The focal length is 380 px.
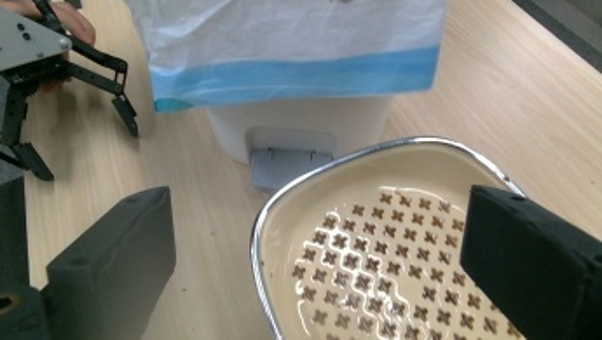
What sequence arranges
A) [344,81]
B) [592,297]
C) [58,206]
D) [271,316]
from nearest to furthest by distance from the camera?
[592,297], [271,316], [344,81], [58,206]

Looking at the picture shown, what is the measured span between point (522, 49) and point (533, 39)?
0.086 feet

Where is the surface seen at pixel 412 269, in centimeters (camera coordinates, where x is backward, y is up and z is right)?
(-20.1, -5.3, 5.9)

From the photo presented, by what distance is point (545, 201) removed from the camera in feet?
1.134

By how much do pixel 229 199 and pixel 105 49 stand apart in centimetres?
26.4

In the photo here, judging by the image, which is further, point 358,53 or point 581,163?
point 581,163

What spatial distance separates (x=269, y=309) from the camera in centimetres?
16.2

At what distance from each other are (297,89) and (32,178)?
0.299 meters

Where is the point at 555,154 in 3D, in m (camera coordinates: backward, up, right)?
(-0.374, 0.015, 0.245)

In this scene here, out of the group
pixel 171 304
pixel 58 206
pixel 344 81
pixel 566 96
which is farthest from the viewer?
pixel 566 96

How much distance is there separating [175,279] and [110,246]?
0.250 meters

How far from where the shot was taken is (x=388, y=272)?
19.9cm

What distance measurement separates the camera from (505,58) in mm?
448

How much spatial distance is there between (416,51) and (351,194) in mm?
87

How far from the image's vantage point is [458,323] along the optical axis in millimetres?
186

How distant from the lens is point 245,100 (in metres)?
0.200

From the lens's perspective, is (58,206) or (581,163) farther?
(581,163)

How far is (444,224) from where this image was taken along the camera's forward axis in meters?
0.216

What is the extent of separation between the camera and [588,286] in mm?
64

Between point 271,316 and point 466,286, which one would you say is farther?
point 466,286

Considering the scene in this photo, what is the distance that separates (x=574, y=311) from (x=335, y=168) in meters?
0.146

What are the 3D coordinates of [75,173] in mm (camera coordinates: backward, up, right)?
(-350, -3, -214)

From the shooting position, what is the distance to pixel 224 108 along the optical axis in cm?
28.3
